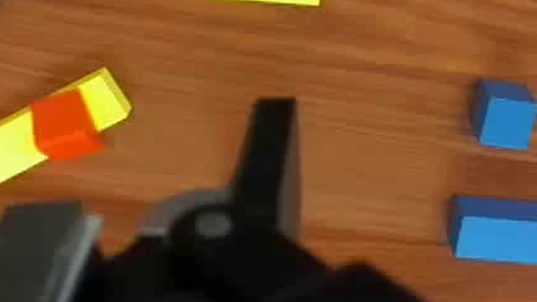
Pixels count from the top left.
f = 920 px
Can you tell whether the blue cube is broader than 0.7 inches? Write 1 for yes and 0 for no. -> 1
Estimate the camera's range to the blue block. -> I'd say 21.2 inches.
